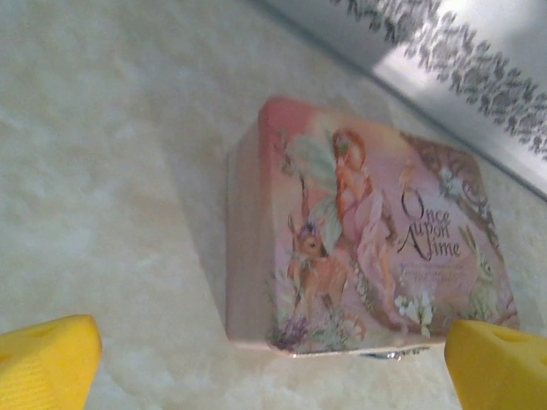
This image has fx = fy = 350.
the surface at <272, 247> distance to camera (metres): 0.217
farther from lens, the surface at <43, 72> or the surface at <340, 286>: surface at <43, 72>
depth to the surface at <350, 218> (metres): 0.252
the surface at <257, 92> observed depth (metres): 0.362
